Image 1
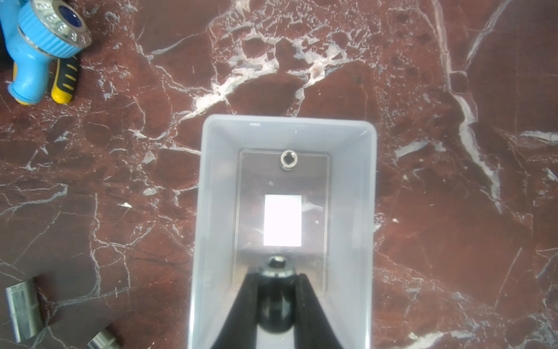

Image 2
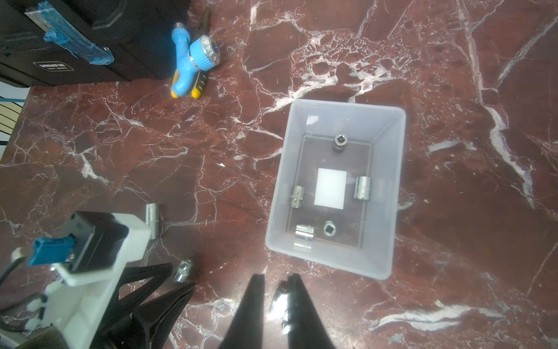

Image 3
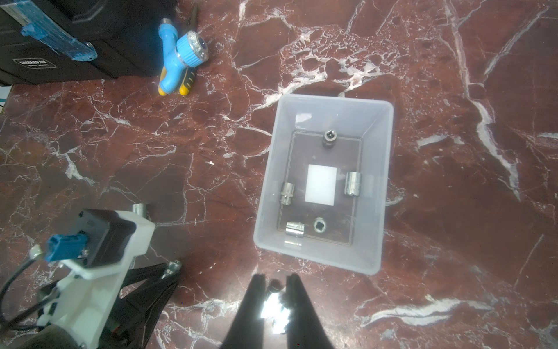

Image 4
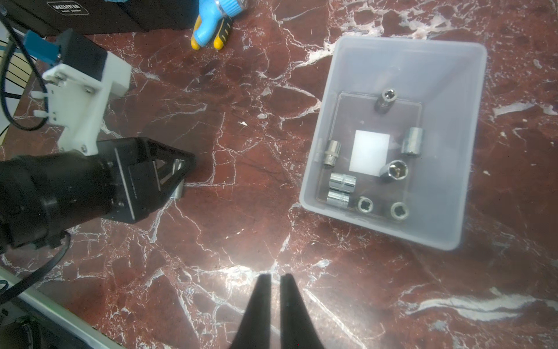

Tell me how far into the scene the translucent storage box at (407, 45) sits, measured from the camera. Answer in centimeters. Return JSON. {"result_cm": 16.1}
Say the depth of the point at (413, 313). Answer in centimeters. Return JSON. {"result_cm": 18.8}
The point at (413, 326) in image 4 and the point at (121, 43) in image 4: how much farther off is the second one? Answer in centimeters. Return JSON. {"result_cm": 15.4}
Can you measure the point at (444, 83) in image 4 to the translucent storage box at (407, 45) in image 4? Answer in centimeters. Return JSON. {"result_cm": 5.7}
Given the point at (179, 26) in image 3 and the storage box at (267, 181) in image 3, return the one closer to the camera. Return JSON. {"result": "storage box at (267, 181) in image 3"}
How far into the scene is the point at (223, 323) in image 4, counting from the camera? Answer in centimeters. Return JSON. {"result_cm": 22.6}
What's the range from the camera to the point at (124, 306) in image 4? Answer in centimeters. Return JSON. {"result_cm": 25.8}
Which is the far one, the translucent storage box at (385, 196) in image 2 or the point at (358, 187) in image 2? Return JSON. {"result": "point at (358, 187) in image 2"}
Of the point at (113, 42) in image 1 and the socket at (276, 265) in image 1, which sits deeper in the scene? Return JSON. {"result": "point at (113, 42) in image 1"}
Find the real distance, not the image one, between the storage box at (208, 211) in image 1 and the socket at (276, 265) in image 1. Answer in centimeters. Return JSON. {"result_cm": 6.5}
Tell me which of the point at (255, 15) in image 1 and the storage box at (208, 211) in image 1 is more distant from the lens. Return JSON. {"result": "point at (255, 15) in image 1"}
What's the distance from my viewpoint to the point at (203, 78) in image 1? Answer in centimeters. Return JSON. {"result_cm": 20.1}
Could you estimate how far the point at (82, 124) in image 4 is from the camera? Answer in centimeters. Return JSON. {"result_cm": 16.4}
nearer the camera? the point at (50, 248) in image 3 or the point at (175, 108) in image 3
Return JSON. {"result": "point at (50, 248) in image 3"}
